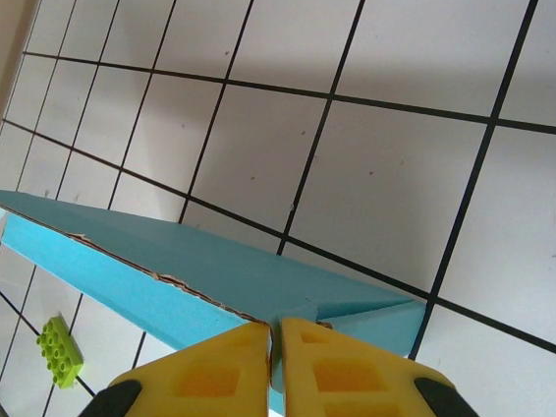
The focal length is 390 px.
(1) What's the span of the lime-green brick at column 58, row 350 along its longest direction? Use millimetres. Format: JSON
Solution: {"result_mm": 67}
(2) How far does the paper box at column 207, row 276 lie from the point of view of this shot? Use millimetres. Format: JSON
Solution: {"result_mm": 120}
